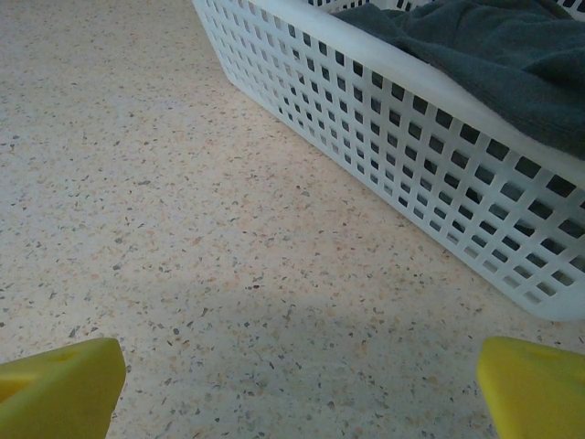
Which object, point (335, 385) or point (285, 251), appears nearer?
point (335, 385)

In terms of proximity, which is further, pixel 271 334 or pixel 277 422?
pixel 271 334

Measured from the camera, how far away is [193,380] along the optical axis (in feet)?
0.51

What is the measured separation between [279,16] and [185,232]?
0.12 metres

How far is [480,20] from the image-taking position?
215mm

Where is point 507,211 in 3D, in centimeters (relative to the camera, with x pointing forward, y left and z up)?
(13.3, -8.0, 0.4)

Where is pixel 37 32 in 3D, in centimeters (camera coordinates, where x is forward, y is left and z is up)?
(33.9, 24.5, 18.2)

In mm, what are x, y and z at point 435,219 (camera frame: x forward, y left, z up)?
(176, -70, 2)

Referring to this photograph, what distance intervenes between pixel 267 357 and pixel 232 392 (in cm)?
2.1

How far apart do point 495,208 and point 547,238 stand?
20 millimetres

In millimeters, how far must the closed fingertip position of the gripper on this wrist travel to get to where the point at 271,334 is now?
78

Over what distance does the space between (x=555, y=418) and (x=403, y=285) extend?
0.386 feet

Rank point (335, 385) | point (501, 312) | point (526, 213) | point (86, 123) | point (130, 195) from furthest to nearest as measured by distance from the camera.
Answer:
point (86, 123) > point (130, 195) > point (501, 312) > point (335, 385) > point (526, 213)

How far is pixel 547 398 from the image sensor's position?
69 mm

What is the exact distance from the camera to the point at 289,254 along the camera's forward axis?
0.19 metres

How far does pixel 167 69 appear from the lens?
305 millimetres

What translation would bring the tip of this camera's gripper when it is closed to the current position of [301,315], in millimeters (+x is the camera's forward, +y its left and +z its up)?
(81, -2, -10)

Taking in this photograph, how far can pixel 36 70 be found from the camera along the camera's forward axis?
0.30 metres

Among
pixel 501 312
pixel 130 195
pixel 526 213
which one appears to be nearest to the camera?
pixel 526 213

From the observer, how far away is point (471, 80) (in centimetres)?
10.2

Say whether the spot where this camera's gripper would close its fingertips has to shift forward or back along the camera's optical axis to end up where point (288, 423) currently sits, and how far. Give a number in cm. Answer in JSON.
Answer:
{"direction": "forward", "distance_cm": 5.2}

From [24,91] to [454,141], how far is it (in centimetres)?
32.1

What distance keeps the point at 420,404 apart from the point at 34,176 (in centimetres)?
25.5

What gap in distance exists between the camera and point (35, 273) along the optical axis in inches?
7.23

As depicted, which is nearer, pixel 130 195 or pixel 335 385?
pixel 335 385

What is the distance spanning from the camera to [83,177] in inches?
8.88

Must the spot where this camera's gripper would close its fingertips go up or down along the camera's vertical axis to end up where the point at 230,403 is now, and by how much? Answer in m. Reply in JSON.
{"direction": "down", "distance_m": 0.041}
